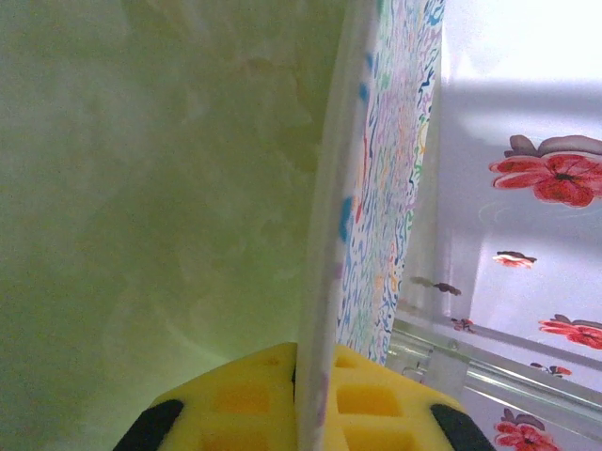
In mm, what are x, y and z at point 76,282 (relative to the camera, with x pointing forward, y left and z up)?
(66, 41, -10)

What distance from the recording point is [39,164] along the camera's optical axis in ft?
0.19

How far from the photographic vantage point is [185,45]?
2.98 inches

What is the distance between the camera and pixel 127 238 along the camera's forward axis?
7.4 cm

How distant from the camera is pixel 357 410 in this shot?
69mm

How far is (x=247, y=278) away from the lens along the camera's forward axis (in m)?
0.12

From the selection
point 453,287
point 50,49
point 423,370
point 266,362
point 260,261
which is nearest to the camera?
point 50,49

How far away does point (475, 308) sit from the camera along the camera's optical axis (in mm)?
606

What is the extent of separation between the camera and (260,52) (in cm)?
9.7

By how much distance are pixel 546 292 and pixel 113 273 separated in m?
0.56

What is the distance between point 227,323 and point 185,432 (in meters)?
0.06

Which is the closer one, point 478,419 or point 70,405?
point 70,405

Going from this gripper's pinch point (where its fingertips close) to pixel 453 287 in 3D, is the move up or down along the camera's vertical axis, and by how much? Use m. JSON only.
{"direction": "down", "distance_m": 0.067}

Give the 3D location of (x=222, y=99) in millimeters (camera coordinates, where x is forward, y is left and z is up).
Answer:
(89, 19, 30)

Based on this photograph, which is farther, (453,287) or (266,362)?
(453,287)

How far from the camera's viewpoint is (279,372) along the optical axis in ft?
0.24

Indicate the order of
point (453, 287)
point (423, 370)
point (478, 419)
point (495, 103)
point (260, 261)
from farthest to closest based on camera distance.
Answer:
point (478, 419) → point (453, 287) → point (423, 370) → point (495, 103) → point (260, 261)

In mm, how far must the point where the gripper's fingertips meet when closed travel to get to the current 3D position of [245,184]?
45

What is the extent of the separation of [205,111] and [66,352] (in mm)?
57

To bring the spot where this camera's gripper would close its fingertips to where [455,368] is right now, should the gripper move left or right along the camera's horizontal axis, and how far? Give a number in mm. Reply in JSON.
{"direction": "right", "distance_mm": 130}

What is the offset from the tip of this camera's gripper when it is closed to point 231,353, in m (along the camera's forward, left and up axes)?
(0.023, 0.023, -0.011)

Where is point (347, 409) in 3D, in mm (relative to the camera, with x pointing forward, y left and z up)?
(73, -9, -36)

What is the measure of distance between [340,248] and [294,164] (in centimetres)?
7.2

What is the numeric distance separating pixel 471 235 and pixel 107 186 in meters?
0.46

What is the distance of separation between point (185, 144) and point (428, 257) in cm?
44.0

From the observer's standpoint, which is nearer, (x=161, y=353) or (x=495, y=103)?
(x=161, y=353)

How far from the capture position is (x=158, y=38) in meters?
0.07
